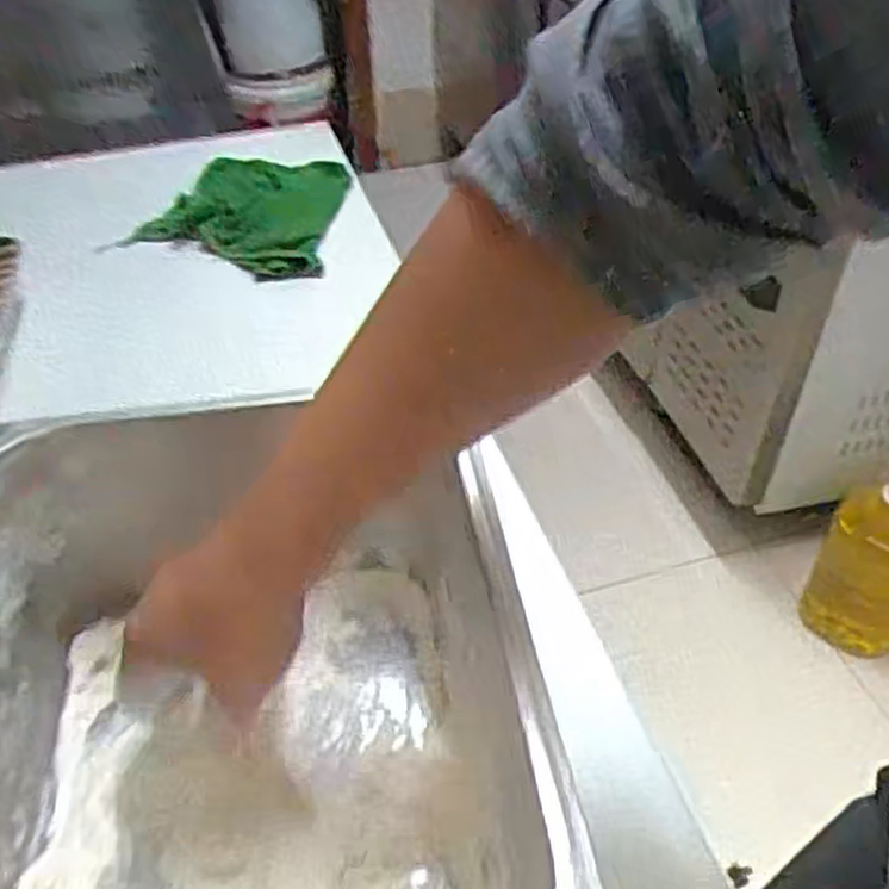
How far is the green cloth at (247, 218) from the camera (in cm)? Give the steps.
Edges: (114, 244), (318, 252)
Real size ≈ 20.3 cm
Size in pixels = sqrt((318 - 114)^2 + (252 - 244)^2) = 204 px
Focal length ≈ 900 px
Depth = focal length * real size / size in pixels = 900 * 20.3 / 204 = 89.6 cm
